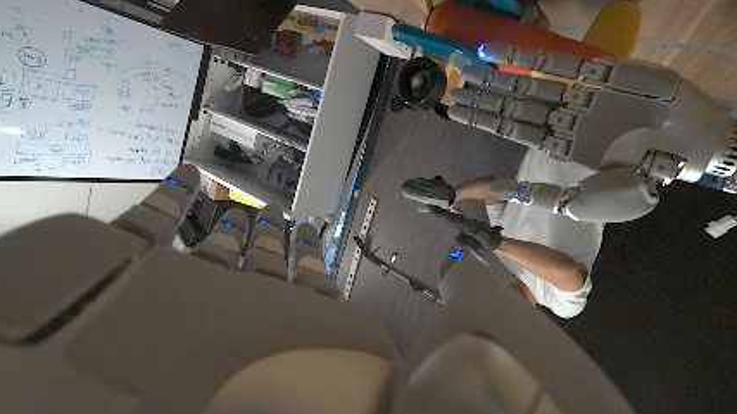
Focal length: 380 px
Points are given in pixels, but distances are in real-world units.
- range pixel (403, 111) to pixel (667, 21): 5.4 feet.
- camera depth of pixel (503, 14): 1.5 feet.
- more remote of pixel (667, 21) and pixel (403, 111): Pixel (403, 111).
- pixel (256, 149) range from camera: 7.0 feet.
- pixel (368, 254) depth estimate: 6.9 feet.
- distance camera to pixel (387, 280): 6.9 feet.
